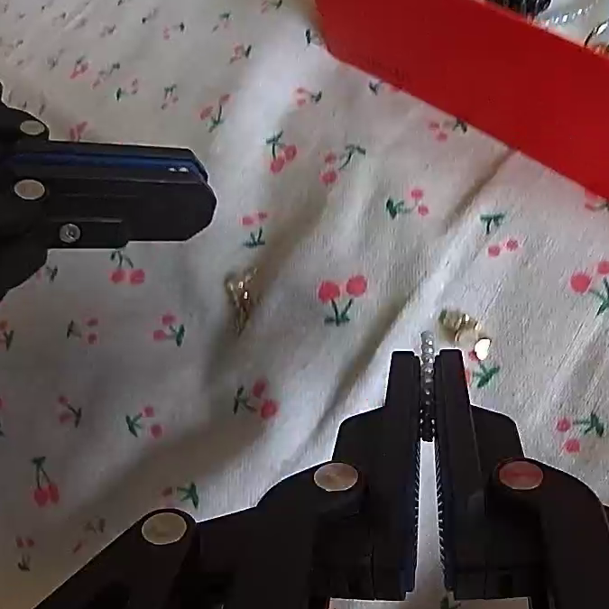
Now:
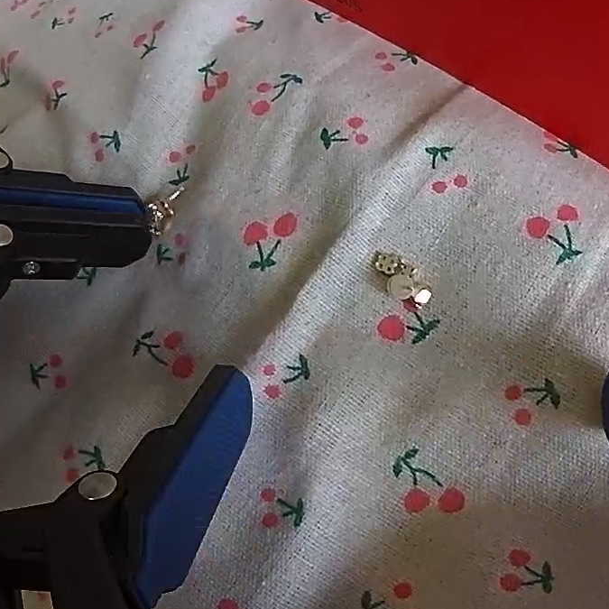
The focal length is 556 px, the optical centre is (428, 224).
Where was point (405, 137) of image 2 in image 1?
[462, 208]
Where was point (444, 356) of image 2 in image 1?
[505, 397]
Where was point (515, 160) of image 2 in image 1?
[559, 220]
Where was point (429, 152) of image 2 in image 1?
[483, 220]
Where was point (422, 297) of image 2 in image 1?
[484, 347]
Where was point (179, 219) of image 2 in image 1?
[256, 280]
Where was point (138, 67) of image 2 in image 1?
[208, 139]
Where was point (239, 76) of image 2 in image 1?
[306, 148]
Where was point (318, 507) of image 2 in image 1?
hidden
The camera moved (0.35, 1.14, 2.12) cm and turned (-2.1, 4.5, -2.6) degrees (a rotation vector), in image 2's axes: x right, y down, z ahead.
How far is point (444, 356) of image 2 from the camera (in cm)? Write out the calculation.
In image 1: (505, 397)
Lens distortion: too large to triangulate
Depth by eye ≈ 12.8 cm
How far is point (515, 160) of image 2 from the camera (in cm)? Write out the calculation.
In image 1: (559, 220)
Lens distortion: small
Without the rotation = (559, 220) rotated by (2.1, -4.5, 2.6) degrees = (514, 205)
Disparity in y = 205 - 160 = 45 px
Pixels from centre = 205 - 224 = -19 px
Depth = (focal length × move down - pixels from centre × move ahead) / disparity = (556 × 1.14 - (-19) × 2.12) / 45 = (633.84 - (-40.28)) / 45 = 674.12 / 45 = 15.0 cm
